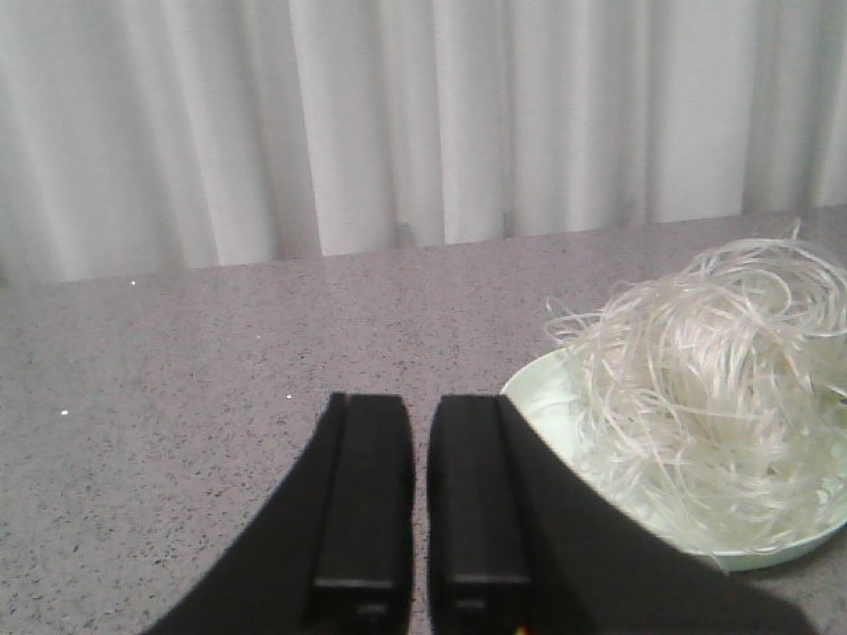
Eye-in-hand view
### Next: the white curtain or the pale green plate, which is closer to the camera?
The pale green plate is nearer.

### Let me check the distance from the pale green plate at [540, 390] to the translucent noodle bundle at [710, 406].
The distance is about 4.9 in.

